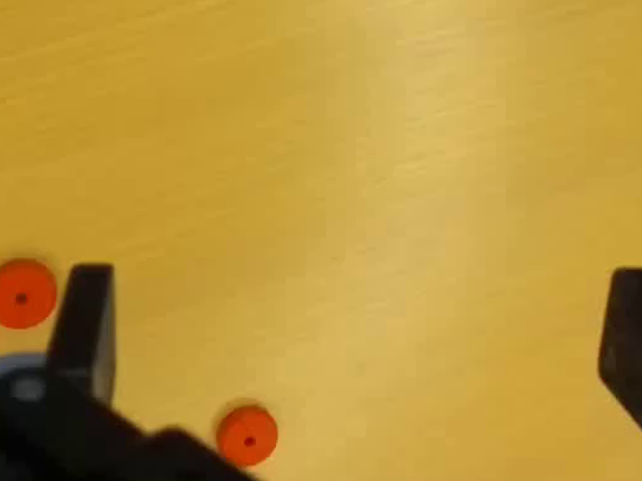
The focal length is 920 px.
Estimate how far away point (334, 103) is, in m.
0.50
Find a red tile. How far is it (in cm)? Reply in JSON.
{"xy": [21, 294], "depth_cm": 48.6}
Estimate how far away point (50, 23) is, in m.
0.45
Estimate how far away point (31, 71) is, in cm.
45.3
